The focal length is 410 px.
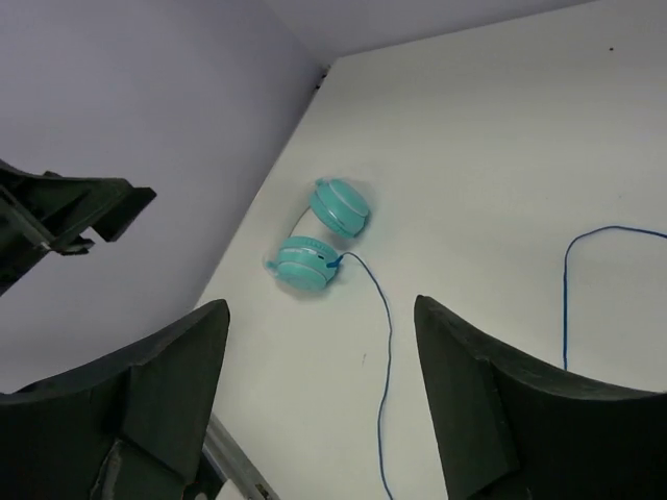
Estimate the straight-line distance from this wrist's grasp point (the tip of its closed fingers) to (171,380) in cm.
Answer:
6.2

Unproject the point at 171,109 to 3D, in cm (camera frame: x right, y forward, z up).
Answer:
(-30.0, 74.8, 26.2)

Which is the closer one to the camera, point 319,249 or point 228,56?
point 319,249

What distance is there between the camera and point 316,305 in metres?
0.569

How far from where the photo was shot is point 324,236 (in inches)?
24.67

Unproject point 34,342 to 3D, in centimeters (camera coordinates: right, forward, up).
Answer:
(-52.1, 70.6, -15.5)

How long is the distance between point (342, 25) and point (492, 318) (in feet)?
2.152

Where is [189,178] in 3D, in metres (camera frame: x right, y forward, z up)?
(-0.283, 0.796, 0.144)

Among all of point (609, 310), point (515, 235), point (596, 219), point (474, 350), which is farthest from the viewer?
point (515, 235)

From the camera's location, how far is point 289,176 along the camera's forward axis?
0.785 meters

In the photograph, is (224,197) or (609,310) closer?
(609,310)

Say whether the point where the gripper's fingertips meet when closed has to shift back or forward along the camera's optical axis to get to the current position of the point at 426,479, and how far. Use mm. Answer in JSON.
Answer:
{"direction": "forward", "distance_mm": 220}

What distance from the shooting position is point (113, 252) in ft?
2.451

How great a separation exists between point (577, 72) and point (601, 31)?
0.188 ft

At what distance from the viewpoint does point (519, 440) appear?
0.066m

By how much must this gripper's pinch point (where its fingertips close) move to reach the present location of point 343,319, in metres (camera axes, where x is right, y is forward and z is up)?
(0.015, 0.376, -0.065)

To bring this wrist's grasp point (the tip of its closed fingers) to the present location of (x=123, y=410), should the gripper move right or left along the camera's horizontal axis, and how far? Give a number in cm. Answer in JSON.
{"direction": "left", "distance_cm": 3.5}

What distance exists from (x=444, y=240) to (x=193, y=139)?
54.1 cm

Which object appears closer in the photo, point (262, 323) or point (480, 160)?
point (480, 160)

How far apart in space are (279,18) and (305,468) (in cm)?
81.8

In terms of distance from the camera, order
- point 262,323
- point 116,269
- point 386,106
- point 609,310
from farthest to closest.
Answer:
point 116,269 > point 386,106 > point 262,323 > point 609,310

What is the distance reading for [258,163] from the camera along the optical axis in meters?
0.873

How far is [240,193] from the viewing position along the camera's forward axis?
0.865 meters

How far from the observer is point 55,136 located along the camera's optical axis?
0.657m

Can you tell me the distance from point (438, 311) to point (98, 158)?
29.24 inches

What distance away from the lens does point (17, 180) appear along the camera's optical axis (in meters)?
0.355
